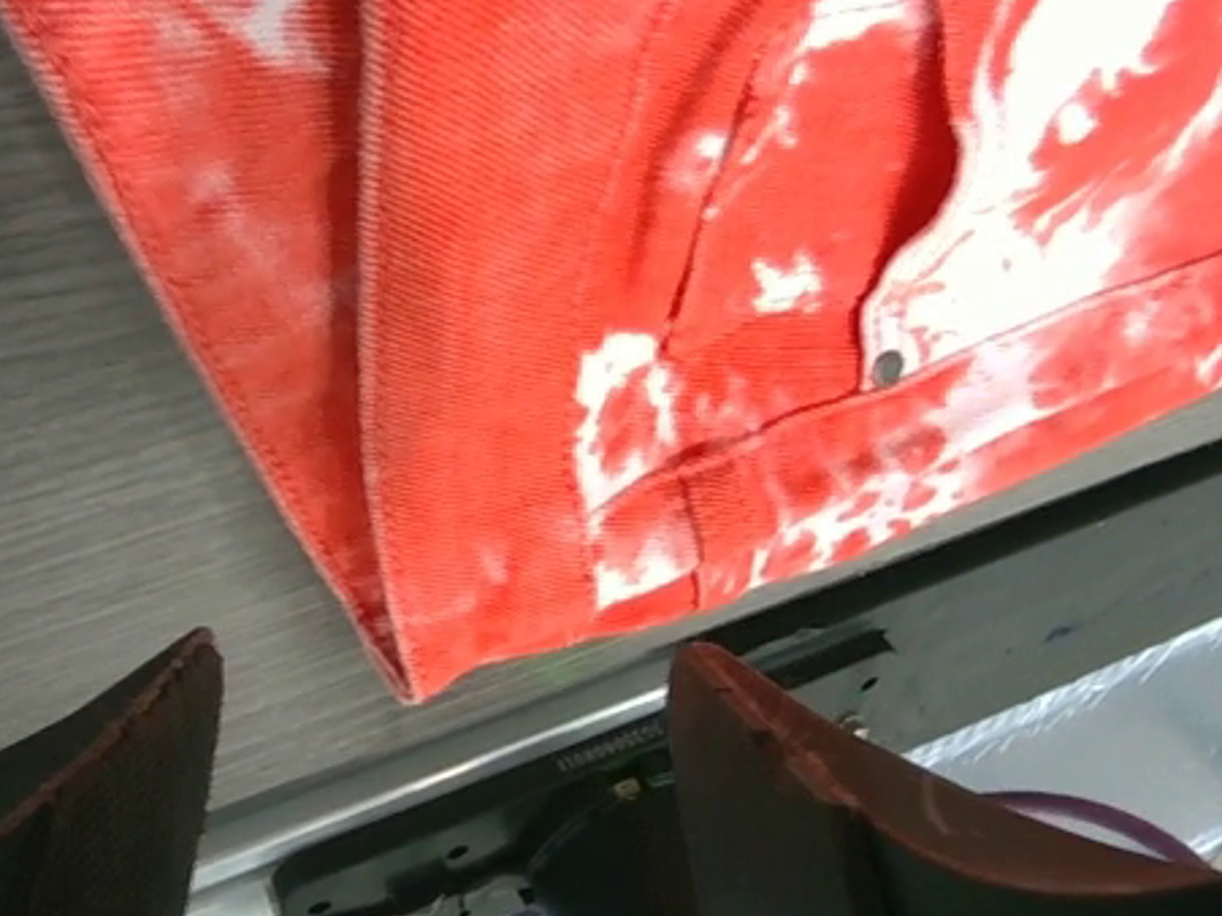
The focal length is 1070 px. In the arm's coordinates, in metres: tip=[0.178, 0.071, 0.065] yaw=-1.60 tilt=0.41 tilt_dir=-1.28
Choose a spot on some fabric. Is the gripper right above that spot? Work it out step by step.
Fabric: pixel (627, 239)
Where the gripper would land: (376, 509)
Error right in the picture ≈ 0.043 m
Error up in the picture ≈ 0.036 m
Picture right, in the arm's axes = (cos(yaw), sin(yaw)) = (cos(-1.60), sin(-1.60)) = (-0.029, -1.000)
Picture up, in the arm's axes = (-sin(yaw), cos(yaw)) = (1.000, -0.029)
Move = error right · picture right + error up · picture up = 0.043 · (-0.029, -1.000) + 0.036 · (1.000, -0.029) = (0.035, -0.044) m
Goal = tip + move = (0.178, 0.071) + (0.035, -0.044) = (0.213, 0.027) m
Distance to move = √(0.035² + (-0.044)²) = 0.056 m
Lined up (within 0.02 m)? 0.056 ≥ 0.02, so no
